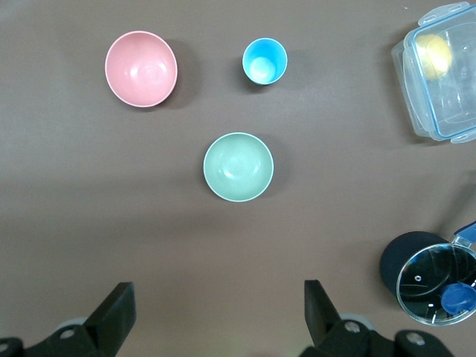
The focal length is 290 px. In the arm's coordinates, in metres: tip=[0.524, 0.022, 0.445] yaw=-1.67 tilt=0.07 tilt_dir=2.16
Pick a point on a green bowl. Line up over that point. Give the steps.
Green bowl: at (239, 166)
Going straight down, the gripper lands at: (244, 174)
Offset right in the picture ~ -0.011 m
Offset up in the picture ~ 0.015 m
Picture right, in the arm's axes = (cos(yaw), sin(yaw)) = (cos(-1.67), sin(-1.67)) = (-0.099, -0.995)
Picture up, in the arm's axes = (-sin(yaw), cos(yaw)) = (0.995, -0.099)
Move = offset right * picture right + offset up * picture up = -0.011 * (-0.099, -0.995) + 0.015 * (0.995, -0.099) = (0.016, 0.009) m
New position = tip + move = (0.524, 0.022) + (0.016, 0.009) = (0.540, 0.031) m
Length of the move = sqrt(0.016**2 + 0.009**2) = 0.018 m
Lined up to begin with (within 0.02 m)? 0.018 < 0.02, so yes
